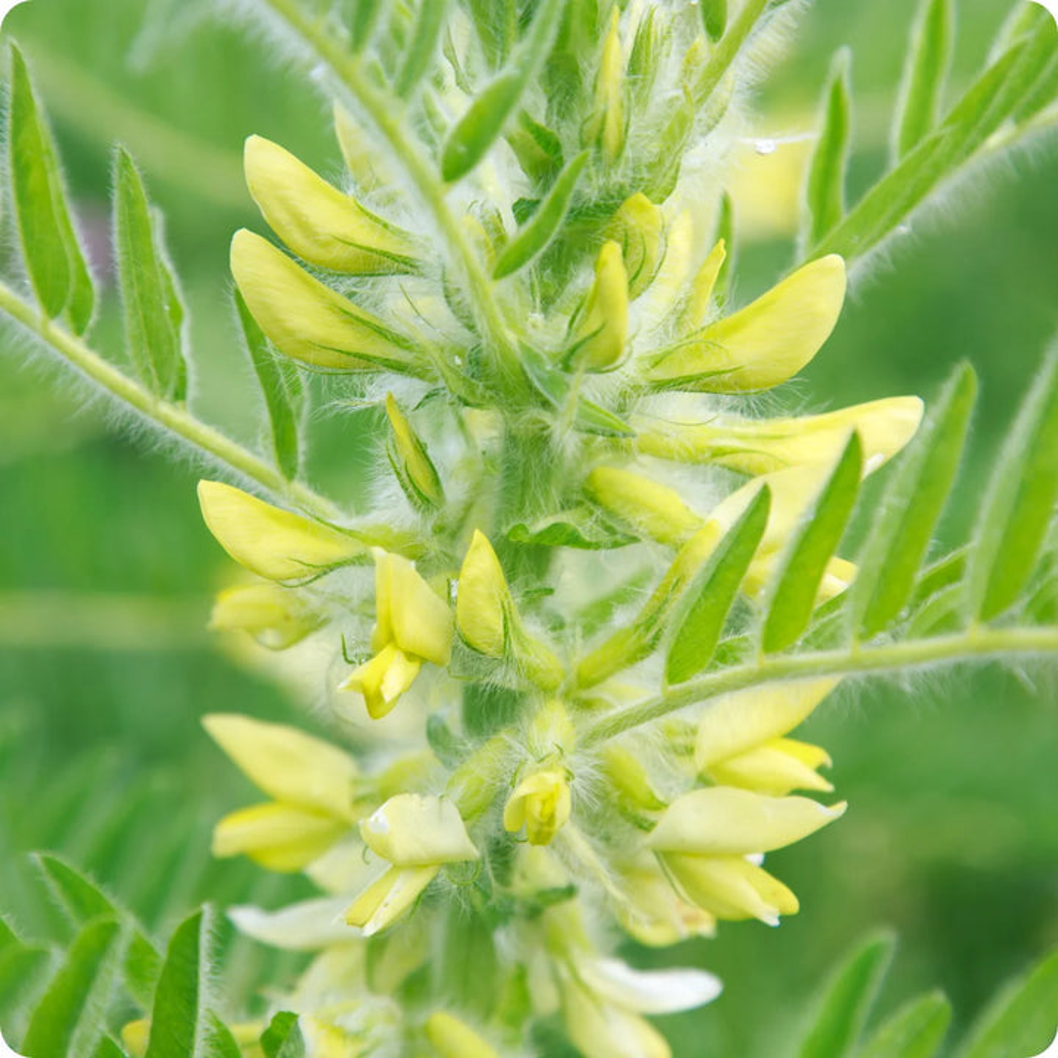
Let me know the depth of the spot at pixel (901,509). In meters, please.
0.168 metres
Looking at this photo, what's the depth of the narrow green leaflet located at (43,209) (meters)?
0.183 metres
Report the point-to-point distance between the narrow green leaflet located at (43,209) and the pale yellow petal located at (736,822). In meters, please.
0.069 metres
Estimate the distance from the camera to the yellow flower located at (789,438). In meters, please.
0.188 metres
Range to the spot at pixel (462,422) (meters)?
0.191 metres
